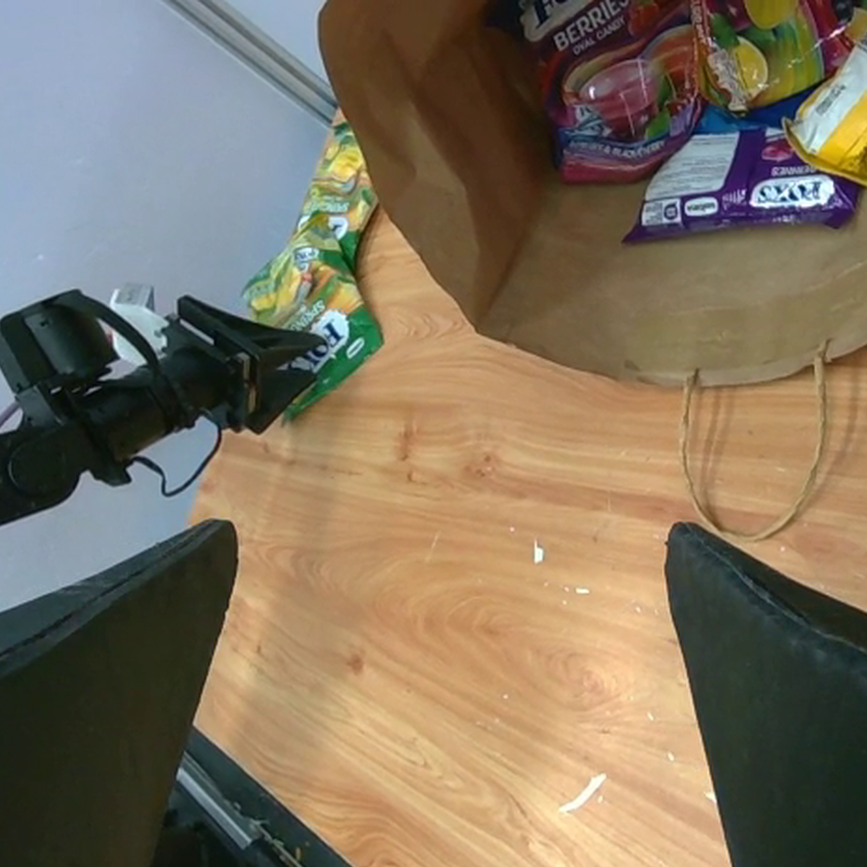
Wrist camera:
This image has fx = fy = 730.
From the camera's view, which of the two is not the rightmost: the loop handle near [751, 453] or the red berry packet near [607, 96]?
=> The red berry packet
Counting the purple packet near [747, 194] and the red berry packet near [607, 96], how many lie further left in the image than the red berry packet near [607, 96]: one or none?
=> None
Would you need to add to the purple packet near [747, 194]'s x-coordinate to reach the centre's x?
=> No
If you cropped rows off the bottom of the photo one at a time, which of the loop handle near [751, 453] or the purple packet near [747, 194] would disappear first?
=> The loop handle
